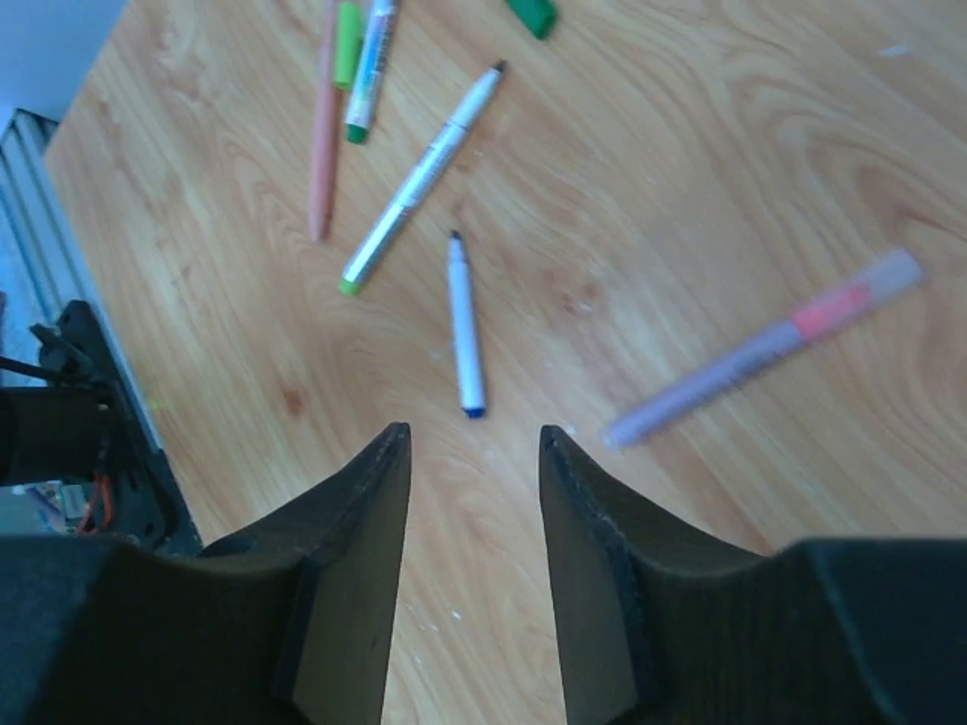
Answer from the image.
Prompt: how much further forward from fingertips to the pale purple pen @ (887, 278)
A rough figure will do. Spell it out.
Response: six centimetres

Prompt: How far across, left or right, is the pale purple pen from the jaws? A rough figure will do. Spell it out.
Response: fourteen centimetres to the right

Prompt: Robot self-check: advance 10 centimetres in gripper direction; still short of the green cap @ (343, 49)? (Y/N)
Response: Y

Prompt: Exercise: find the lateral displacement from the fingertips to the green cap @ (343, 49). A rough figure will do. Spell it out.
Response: six centimetres to the left

